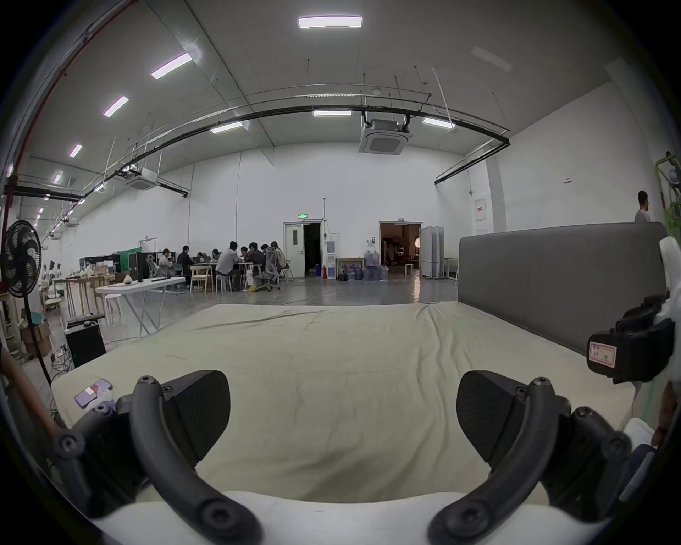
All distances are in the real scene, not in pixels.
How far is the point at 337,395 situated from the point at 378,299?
3.627 m

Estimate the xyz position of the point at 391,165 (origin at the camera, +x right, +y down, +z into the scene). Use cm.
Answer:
(196.3, -421.8, 703.7)

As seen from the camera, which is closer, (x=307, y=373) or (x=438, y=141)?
(x=307, y=373)

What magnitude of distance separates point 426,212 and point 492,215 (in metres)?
2.672

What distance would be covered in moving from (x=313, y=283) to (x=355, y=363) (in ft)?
18.668

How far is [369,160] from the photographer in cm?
698.7

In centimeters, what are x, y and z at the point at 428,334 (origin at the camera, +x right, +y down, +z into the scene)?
(40.7, 28.6, 85.7)

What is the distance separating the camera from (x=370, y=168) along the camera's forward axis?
276.74 inches

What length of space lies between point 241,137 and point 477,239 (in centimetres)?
798.4

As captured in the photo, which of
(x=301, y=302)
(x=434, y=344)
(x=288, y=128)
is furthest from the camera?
(x=288, y=128)

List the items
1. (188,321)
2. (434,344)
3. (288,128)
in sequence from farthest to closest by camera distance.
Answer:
(288,128), (188,321), (434,344)

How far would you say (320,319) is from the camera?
1139mm

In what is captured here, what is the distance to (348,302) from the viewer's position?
3830 millimetres

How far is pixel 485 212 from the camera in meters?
6.436

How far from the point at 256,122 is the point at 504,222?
9.510 m

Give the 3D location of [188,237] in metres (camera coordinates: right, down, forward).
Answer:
(-6.409, -1.490, 6.859)

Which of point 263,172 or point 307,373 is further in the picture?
point 263,172

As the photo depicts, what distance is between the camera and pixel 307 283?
6.276 metres

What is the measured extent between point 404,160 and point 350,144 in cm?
221.9

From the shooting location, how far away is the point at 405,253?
8079mm

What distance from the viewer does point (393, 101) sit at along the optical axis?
4.094 meters

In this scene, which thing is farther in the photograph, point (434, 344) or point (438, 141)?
point (438, 141)

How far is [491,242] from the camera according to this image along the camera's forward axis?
1.010m
